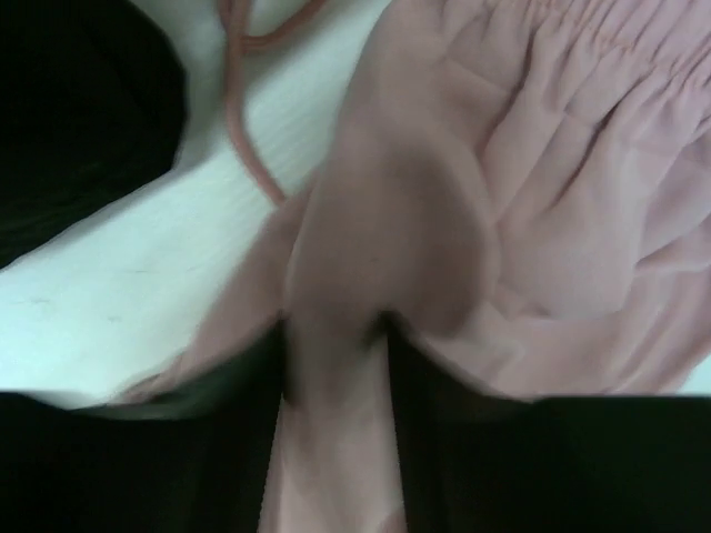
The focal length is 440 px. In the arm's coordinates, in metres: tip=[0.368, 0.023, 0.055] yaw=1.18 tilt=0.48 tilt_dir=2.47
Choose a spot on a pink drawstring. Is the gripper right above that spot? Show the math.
Pink drawstring: at (239, 123)
Spot straight below the gripper: (334, 308)
Offset right in the image ≈ -0.031 m
Offset up in the image ≈ 0.061 m
Image right, in the arm's axes = (cos(yaw), sin(yaw)) = (cos(1.18), sin(1.18)) = (0.381, 0.925)
Image up, in the arm's axes = (-sin(yaw), cos(yaw)) = (-0.925, 0.381)
Move = offset right × image right + offset up × image up = -0.031 × (0.381, 0.925) + 0.061 × (-0.925, 0.381) = (-0.068, -0.005) m
New position = tip + move = (0.368, 0.023) + (-0.068, -0.005) = (0.300, 0.018) m
Distance to move = √((-0.068)² + (-0.005)²) = 0.068 m
Lined up (within 0.02 m)? 0.068 ≥ 0.02, so no
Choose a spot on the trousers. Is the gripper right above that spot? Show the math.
Trousers: at (533, 189)
Spot straight below the gripper: (334, 308)
Offset right in the image ≈ 0.089 m
Offset up in the image ≈ 0.034 m
Image right, in the arm's axes = (cos(yaw), sin(yaw)) = (cos(1.18), sin(1.18)) = (0.381, 0.925)
Image up, in the arm's axes = (-sin(yaw), cos(yaw)) = (-0.925, 0.381)
Move = offset right × image right + offset up × image up = 0.089 × (0.381, 0.925) + 0.034 × (-0.925, 0.381) = (0.002, 0.095) m
New position = tip + move = (0.368, 0.023) + (0.002, 0.095) = (0.370, 0.118) m
Distance to move = √(0.002² + 0.095²) = 0.095 m
Lined up (within 0.02 m)? 0.095 ≥ 0.02, so no
